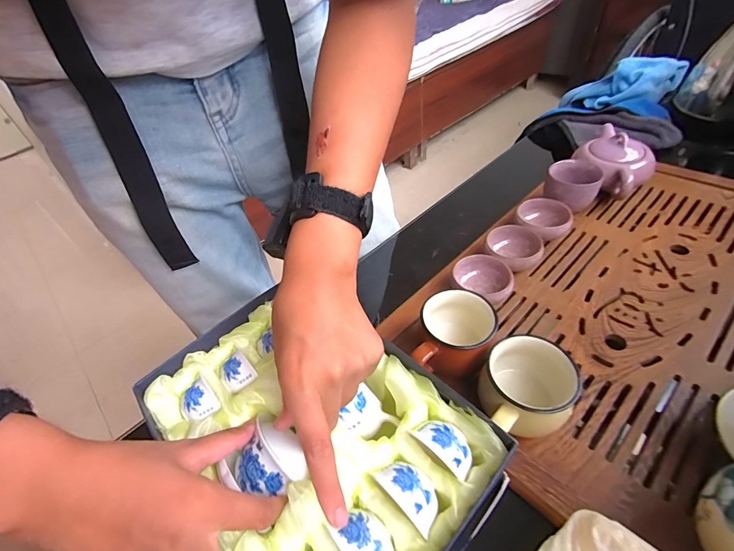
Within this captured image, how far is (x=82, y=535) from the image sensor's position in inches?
7.21

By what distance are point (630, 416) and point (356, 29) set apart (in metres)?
0.387

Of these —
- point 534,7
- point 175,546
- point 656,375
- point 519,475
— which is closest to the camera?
point 175,546

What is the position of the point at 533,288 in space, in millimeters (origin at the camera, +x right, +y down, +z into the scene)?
(194, 16, 425)

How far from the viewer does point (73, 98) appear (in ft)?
1.020

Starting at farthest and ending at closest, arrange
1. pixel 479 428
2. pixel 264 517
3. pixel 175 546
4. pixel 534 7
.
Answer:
pixel 534 7, pixel 479 428, pixel 264 517, pixel 175 546

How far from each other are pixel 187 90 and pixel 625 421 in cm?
50.3

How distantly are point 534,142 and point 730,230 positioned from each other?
1.139 feet

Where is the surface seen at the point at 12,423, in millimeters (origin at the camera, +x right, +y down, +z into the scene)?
(-198, 82, 187)

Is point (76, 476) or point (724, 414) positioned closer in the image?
point (76, 476)

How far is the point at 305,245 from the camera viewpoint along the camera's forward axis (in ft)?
0.830

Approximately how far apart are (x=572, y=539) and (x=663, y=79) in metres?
0.868

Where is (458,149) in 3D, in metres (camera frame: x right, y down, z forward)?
(0.476, -0.659, 1.918)

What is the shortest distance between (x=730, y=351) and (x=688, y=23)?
1004 mm

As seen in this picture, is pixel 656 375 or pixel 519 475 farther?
pixel 656 375

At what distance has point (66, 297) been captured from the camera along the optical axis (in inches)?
54.31

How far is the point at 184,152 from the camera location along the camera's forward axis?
35.4 centimetres

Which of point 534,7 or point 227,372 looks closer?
point 227,372

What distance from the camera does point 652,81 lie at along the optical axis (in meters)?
0.703

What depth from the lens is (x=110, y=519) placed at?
18.5 cm

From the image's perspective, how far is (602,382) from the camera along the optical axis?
34.1 centimetres

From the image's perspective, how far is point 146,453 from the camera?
0.213 meters

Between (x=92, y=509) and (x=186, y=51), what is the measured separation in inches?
13.30
